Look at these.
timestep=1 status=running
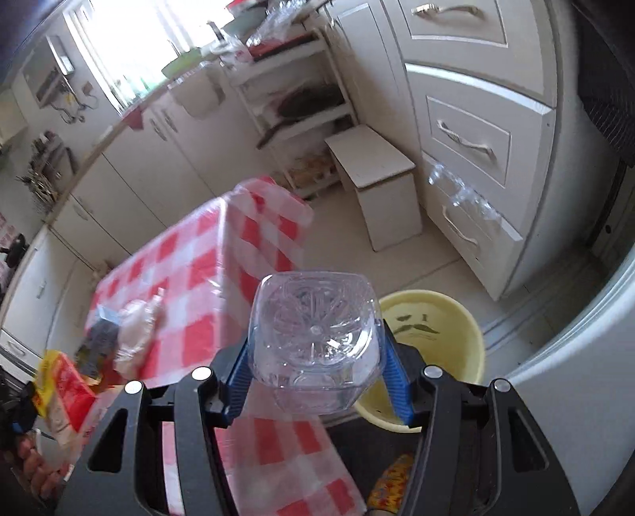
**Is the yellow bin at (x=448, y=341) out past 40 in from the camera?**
No

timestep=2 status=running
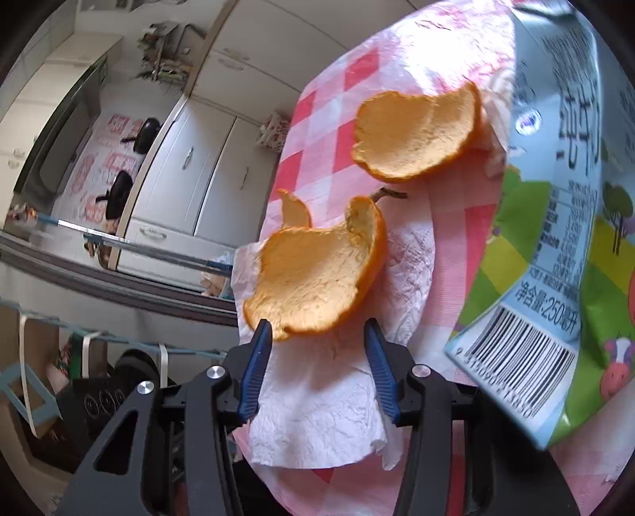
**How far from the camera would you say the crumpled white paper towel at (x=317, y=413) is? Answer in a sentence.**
The depth is 5.3 in.

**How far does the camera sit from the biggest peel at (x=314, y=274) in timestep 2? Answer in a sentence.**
The biggest peel at (x=314, y=274) in timestep 2 sits about 5.8 in away.

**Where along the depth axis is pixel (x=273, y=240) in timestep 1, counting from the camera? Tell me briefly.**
Depth: 19.6 in.

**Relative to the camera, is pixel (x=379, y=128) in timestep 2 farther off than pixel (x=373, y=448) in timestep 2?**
Yes

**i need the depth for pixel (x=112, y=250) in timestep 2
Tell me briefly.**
30.6 in or so.

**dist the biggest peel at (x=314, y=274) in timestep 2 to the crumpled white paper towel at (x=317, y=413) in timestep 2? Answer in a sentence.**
The distance is about 3.5 in.

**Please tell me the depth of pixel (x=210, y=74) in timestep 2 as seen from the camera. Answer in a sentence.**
I'd estimate 34.2 in.

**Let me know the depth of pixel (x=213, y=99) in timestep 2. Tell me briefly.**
41.4 in or so.

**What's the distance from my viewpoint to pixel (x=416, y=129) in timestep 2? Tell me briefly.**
Looks like 4.6 in.

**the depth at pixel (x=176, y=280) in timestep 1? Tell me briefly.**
Close to 12.7 in.

